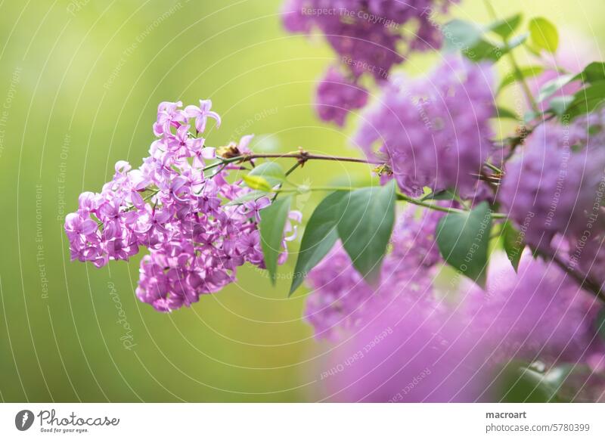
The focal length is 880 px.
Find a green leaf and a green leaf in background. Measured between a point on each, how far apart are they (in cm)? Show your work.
Green leaf: pixel (367, 227), depth ≈ 48.2 cm
Green leaf in background: pixel (318, 237), depth ≈ 50.7 cm
Offset in the image plane ≈ 2.7 cm
Depth offset = 50.7 - 48.2 = 2.5 cm
Straight-line distance = √(offset in the image plane² + depth offset²) = √(2.7² + 2.5²) = 3.7 cm
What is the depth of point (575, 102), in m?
0.510
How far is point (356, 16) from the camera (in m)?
0.625
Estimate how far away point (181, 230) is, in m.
0.493
